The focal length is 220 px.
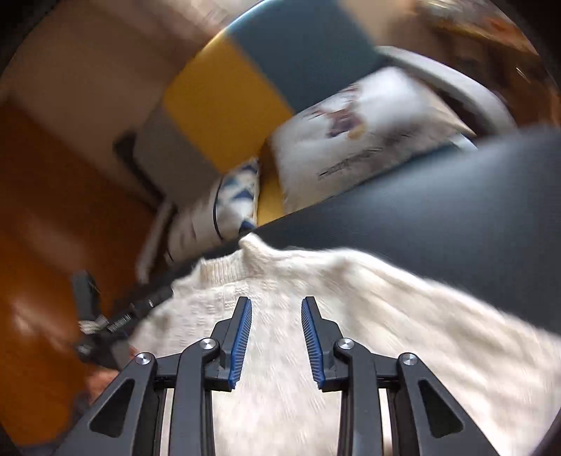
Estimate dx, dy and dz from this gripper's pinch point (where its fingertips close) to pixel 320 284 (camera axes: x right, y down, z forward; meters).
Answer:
(0.042, 0.003, 0.072)

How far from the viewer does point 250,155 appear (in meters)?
0.774

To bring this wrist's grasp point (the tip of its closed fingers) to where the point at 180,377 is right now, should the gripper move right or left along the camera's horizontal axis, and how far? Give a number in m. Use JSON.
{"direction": "left", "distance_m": 0.033}

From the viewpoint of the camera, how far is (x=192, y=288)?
336 mm

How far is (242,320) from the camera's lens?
0.097 metres

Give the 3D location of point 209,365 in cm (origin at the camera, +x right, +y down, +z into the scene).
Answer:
(-2.5, 4.6, 6.9)

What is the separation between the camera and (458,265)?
0.131 metres

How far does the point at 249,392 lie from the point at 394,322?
154 millimetres

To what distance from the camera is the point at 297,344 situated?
18.7 centimetres

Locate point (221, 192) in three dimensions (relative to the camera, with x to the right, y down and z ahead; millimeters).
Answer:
(-186, -173, 704)

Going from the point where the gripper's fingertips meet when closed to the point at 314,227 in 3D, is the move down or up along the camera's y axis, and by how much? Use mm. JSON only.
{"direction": "up", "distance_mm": 56}

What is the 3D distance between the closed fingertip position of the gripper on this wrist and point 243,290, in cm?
14.1

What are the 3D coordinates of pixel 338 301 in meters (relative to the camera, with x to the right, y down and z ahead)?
(0.057, 0.052, 0.185)

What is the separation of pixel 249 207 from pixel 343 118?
1.246ft

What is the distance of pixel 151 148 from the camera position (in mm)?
786

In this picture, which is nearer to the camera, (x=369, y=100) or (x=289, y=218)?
(x=289, y=218)

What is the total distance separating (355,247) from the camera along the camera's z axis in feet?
0.681

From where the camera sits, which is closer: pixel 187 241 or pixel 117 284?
pixel 187 241

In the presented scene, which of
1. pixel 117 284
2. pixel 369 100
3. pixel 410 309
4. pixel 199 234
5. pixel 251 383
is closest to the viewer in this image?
pixel 410 309

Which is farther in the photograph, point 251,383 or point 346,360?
point 251,383

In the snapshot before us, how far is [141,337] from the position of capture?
39.8cm

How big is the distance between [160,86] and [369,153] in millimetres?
973

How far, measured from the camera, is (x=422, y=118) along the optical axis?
33.6 centimetres

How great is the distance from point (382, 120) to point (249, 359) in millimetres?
514

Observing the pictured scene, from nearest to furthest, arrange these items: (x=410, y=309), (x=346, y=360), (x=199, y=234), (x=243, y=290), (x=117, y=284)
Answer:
1. (x=346, y=360)
2. (x=410, y=309)
3. (x=243, y=290)
4. (x=199, y=234)
5. (x=117, y=284)

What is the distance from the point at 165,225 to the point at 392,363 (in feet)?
3.548

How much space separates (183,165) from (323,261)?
2.807ft
